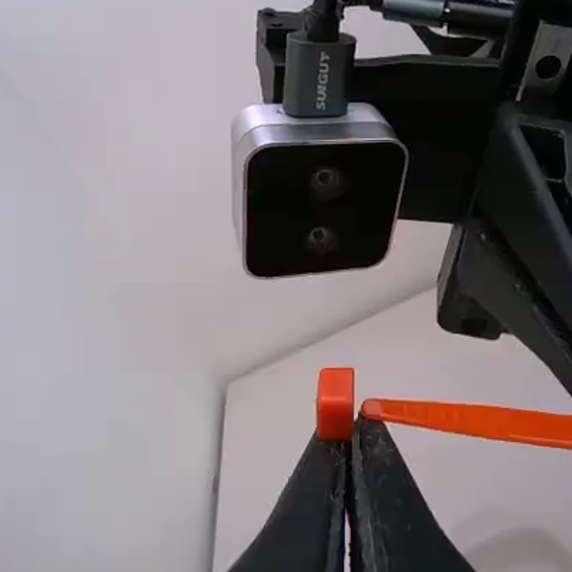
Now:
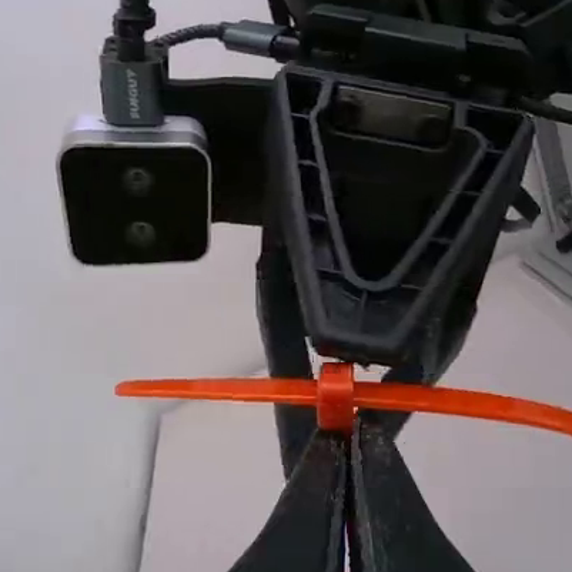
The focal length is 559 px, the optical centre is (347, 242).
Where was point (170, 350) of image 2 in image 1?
[233, 323]
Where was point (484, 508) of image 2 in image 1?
[543, 466]
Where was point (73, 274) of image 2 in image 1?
[142, 253]
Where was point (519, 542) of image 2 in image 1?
out of view
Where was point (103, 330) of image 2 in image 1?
[171, 305]
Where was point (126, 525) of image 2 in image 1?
[201, 484]
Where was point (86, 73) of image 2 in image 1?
[148, 61]
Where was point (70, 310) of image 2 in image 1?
[141, 287]
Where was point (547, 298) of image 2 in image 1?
out of view
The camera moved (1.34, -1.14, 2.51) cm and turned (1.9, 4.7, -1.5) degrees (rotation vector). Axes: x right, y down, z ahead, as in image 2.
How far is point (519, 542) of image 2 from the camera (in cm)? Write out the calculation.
In image 1: out of view, so can't triangulate
Depth by eye ≈ 53.7 cm
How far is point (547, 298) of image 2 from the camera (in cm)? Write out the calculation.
In image 1: out of view, so can't triangulate
Depth by eye ≈ 85.7 cm
